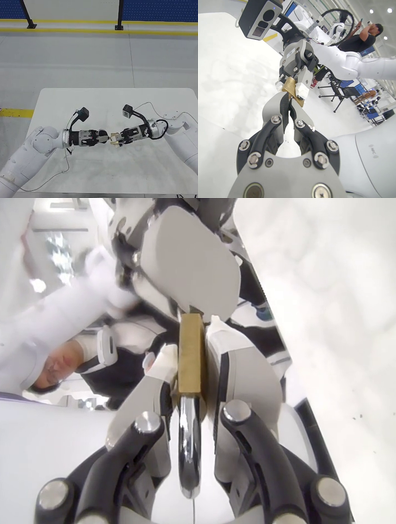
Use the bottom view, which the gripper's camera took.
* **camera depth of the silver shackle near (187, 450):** 10 centimetres
